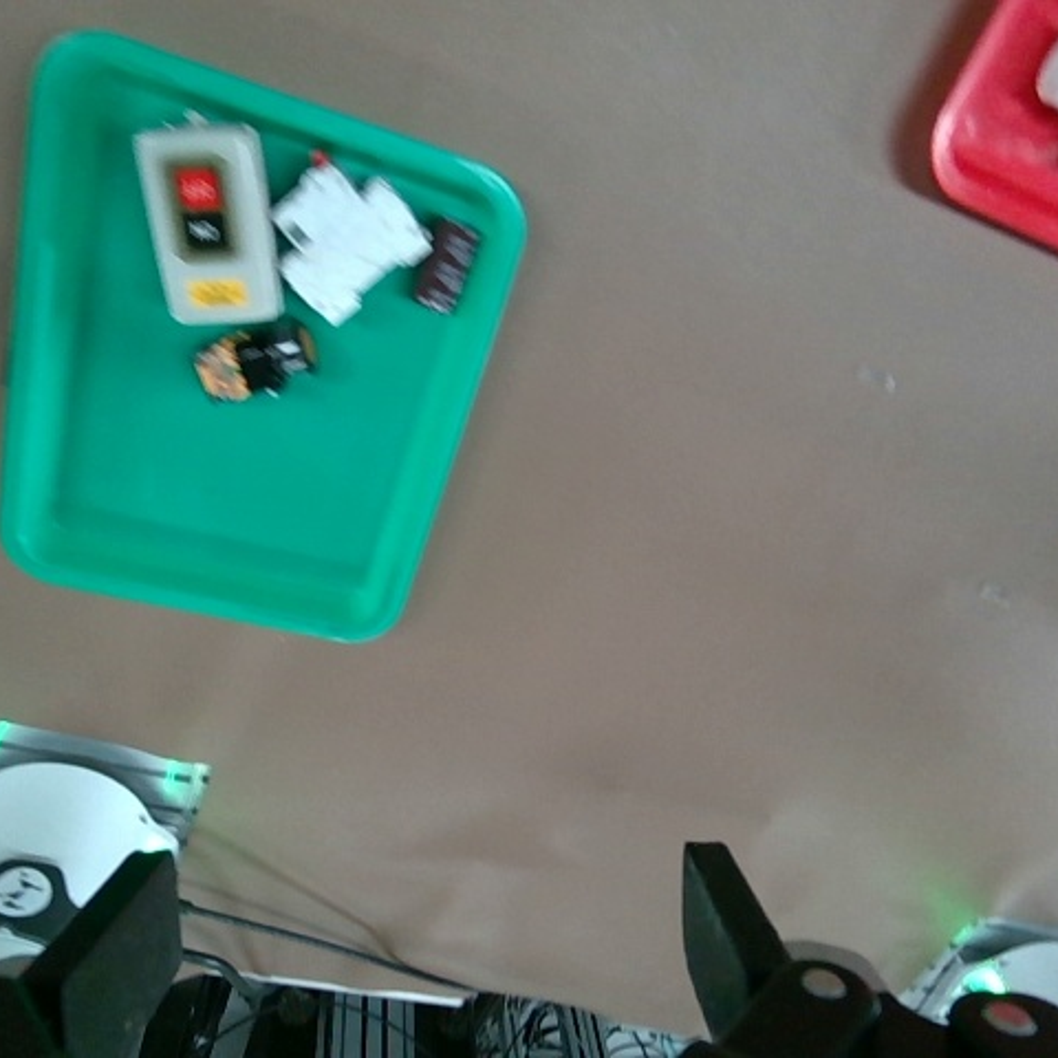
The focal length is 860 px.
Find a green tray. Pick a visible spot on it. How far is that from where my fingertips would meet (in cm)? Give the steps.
Where the fingertips would meet: at (436, 861), depth ≈ 16.4 cm
Green tray: at (270, 512), depth ≈ 58.7 cm
Ahead = object depth − fingertip depth = 58.7 − 16.4 = 42.3 cm
Right of the fingertips ≈ -14.0 cm
Down from the fingertips ≈ -8.0 cm
Distance = √(ahead² + right² + down²) = √(42.3² + (-14.0)² + (-8.0)²) = 45.3 cm
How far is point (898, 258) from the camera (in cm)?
55.1
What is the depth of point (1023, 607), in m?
0.72
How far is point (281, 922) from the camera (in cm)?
80.6
